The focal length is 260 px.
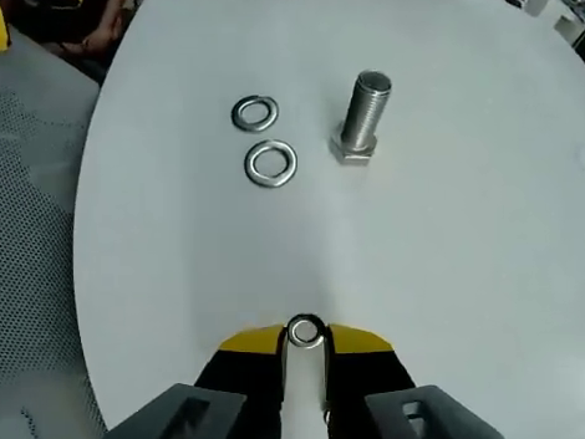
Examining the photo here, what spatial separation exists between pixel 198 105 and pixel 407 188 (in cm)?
17.8

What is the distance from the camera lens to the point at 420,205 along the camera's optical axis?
169 mm

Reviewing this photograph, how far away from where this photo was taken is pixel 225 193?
17.3 centimetres

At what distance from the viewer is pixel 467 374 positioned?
13.3cm

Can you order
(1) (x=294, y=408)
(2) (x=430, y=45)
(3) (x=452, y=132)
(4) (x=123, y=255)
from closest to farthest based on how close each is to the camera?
(1) (x=294, y=408) → (4) (x=123, y=255) → (3) (x=452, y=132) → (2) (x=430, y=45)

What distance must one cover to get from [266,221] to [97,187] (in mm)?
152

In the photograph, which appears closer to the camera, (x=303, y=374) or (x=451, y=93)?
(x=303, y=374)

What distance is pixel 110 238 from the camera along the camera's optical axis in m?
0.165

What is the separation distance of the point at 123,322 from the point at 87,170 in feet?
0.455

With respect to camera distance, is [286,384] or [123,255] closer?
[286,384]

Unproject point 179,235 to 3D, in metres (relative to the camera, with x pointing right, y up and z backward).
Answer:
(-0.075, -0.011, -0.165)

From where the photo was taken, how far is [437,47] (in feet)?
0.738

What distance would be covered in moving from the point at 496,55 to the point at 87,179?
1.693 ft

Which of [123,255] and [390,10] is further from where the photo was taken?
[390,10]

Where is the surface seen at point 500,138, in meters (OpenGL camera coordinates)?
(0.204, 0.077, -0.189)

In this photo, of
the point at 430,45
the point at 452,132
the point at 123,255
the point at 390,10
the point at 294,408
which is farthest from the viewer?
the point at 390,10

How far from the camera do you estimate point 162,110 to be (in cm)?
19.7

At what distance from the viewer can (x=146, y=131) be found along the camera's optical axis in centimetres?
19.1

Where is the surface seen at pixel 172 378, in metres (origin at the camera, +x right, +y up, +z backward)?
(-0.079, -0.106, -0.138)

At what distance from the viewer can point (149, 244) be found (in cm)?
16.3

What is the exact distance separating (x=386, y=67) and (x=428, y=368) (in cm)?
25.4

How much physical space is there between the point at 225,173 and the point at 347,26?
0.217m

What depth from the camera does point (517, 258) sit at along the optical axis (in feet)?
0.512
